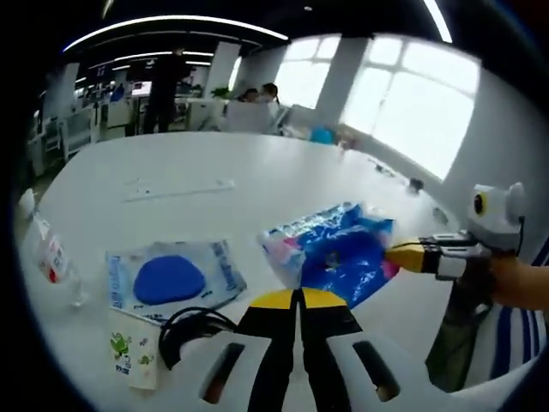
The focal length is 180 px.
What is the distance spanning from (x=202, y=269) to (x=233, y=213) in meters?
0.162

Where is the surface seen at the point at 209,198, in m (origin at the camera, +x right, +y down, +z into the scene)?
(-0.192, -0.031, 0.391)

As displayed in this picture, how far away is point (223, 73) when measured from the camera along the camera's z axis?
380.0 cm

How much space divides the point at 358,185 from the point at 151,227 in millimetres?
749

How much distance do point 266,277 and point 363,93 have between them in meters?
2.741

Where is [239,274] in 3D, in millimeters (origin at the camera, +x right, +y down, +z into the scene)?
(-73, 86, 235)

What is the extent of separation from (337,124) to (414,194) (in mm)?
1910

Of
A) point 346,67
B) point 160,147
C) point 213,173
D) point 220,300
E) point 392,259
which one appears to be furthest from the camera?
point 346,67

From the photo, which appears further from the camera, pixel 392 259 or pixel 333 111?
pixel 333 111

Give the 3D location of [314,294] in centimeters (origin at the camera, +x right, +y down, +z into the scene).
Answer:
(1.3, 5.0, 10.2)

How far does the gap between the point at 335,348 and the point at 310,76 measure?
3770mm

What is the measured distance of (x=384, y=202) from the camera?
0.698 m

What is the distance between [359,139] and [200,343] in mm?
2631

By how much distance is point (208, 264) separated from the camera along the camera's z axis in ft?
0.806

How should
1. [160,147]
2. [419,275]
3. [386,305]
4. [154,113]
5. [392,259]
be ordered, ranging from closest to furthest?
[392,259] < [386,305] < [419,275] < [160,147] < [154,113]

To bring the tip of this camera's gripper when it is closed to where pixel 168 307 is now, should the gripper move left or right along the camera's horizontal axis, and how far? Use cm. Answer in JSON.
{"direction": "left", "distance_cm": 15.9}

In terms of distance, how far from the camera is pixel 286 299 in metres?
0.100

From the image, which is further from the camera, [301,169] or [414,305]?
[301,169]

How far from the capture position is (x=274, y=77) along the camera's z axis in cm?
356.4

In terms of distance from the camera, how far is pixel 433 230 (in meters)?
0.649

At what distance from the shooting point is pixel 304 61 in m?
2.767

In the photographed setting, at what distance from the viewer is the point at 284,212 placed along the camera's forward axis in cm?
43.3

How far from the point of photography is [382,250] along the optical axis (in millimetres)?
183

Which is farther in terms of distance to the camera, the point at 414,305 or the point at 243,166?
the point at 243,166

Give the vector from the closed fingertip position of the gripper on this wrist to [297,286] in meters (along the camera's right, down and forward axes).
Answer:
(0.006, 0.005, 0.003)

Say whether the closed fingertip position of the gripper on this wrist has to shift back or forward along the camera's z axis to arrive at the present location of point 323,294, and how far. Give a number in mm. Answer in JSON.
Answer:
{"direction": "back", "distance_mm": 23}

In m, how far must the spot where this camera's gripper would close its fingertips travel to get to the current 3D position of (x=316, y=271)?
0.030
